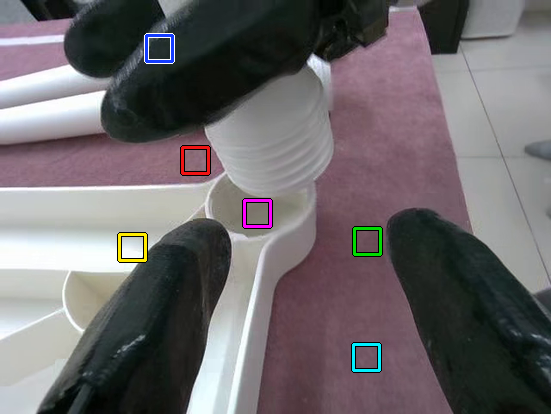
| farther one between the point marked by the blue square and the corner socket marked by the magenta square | the corner socket marked by the magenta square |
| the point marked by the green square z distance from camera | 19.4 cm |
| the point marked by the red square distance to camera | 25.7 cm |
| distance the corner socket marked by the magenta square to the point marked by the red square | 9.4 cm |
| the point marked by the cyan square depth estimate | 15.5 cm |
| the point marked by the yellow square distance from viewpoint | 21.5 cm |
